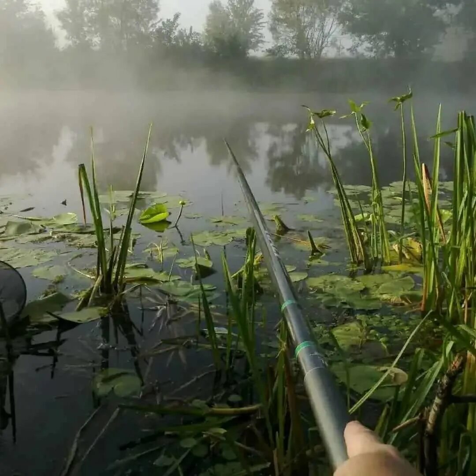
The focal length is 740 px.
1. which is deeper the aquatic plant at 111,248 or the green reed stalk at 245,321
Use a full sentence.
Between the green reed stalk at 245,321 and the aquatic plant at 111,248, the one that lies farther from the camera is the aquatic plant.
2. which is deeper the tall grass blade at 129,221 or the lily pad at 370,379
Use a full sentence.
Between the lily pad at 370,379 and the tall grass blade at 129,221, the one that lies farther from the camera is the tall grass blade.
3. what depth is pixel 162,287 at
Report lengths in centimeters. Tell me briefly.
In camera coordinates, pixel 162,287 has a depth of 268.2 centimeters.
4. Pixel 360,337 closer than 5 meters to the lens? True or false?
true
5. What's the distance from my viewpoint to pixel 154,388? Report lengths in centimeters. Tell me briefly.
Pixel 154,388 is at a depth of 209.3 centimeters.
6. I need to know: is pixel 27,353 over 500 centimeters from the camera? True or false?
false
